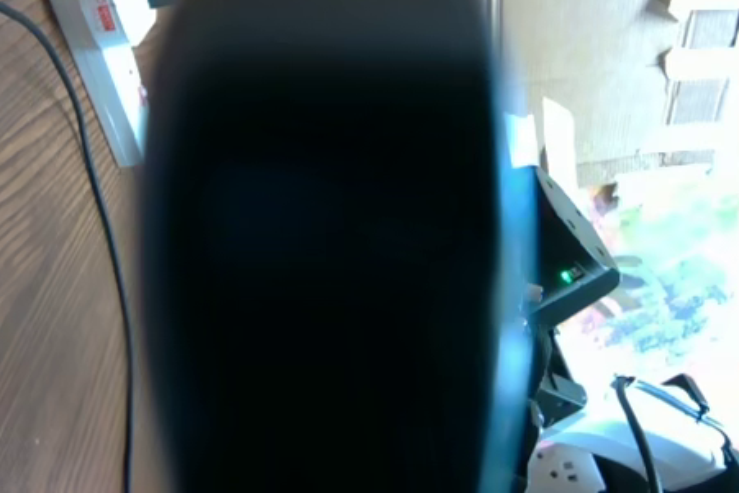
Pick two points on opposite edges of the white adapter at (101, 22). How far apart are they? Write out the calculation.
Physical span ≈ 6.2 cm
Endpoints: (66, 37), (148, 3)
Span in the image = sqrt((148 - 66)^2 + (37 - 3)^2) = 89 px
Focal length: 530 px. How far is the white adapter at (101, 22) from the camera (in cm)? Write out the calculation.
Depth = focal length * physical span / span in the image = 530 * 6.2 / 89 = 36.9 cm
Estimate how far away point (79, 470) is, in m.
0.325
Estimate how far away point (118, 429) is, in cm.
38.2
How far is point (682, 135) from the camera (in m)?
0.953
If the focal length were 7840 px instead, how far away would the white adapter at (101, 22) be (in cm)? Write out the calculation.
Depth = focal length * physical span / span in the image = 7840 * 6.2 / 89 = 546.2 cm
